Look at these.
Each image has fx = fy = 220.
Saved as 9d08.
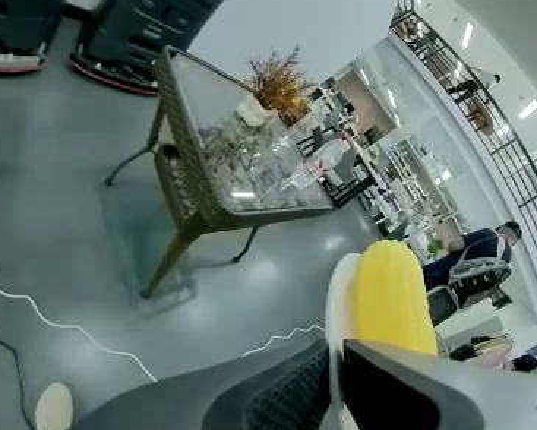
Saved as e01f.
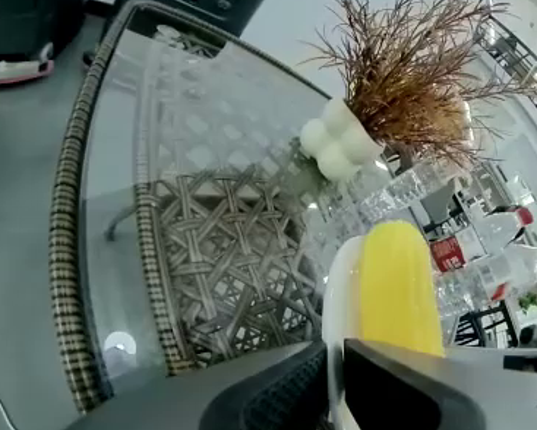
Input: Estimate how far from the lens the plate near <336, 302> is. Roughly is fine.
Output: 0.1 m
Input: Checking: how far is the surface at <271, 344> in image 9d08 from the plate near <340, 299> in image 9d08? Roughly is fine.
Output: 1.2 m
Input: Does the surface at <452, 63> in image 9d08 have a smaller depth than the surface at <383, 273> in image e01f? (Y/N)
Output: N
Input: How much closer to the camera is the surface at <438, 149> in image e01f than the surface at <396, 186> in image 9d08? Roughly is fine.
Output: 3.8 m
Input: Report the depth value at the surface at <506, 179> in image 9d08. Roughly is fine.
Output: 2.8 m
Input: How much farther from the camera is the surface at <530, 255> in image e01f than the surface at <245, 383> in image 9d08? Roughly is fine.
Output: 0.1 m
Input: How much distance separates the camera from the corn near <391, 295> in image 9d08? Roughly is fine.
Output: 0.1 m
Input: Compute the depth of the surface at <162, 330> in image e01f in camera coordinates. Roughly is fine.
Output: 0.1 m
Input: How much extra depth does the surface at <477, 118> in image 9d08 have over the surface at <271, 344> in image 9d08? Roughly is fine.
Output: 2.1 m
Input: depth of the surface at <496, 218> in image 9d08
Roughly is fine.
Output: 2.9 m
